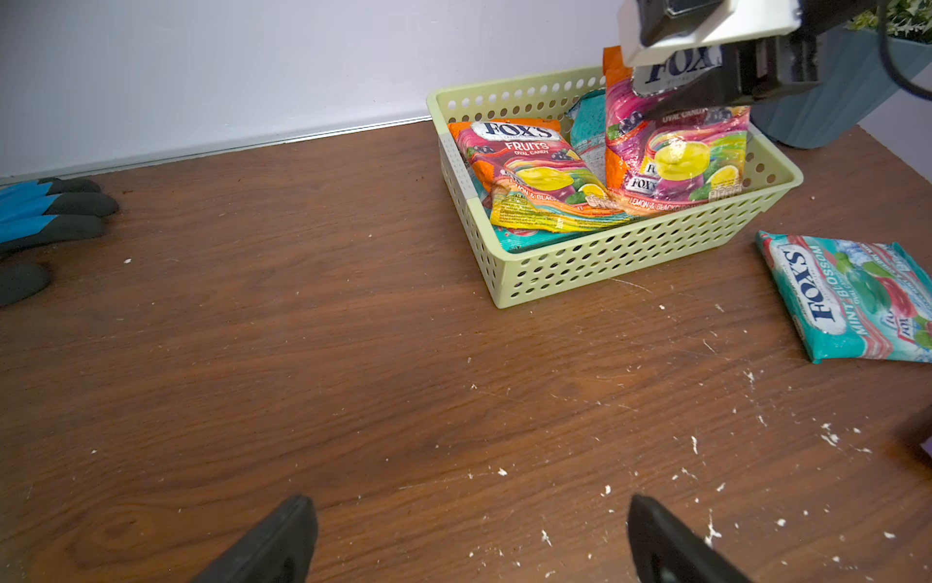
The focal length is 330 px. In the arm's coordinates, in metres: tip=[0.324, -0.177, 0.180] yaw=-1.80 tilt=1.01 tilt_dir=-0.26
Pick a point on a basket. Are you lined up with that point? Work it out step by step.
Basket: at (630, 253)
Where the gripper would land if lowered vertically: (454, 510)
Error right in the picture ≈ 0.159 m
Error up in the picture ≈ 0.193 m
Picture right, in the arm's axes = (cos(yaw), sin(yaw)) = (cos(-1.80), sin(-1.80)) = (-0.227, -0.974)
Picture up, in the arm's axes = (-sin(yaw), cos(yaw)) = (0.974, -0.227)
Move = error right × picture right + error up × picture up = 0.159 × (-0.227, -0.974) + 0.193 × (0.974, -0.227) = (0.152, -0.199) m
Goal = tip + move = (0.324, -0.177) + (0.152, -0.199) = (0.476, -0.376) m
Length of the move = √(0.152² + (-0.199)²) = 0.250 m
Lined up (within 0.02 m)? 0.250 ≥ 0.02, so no
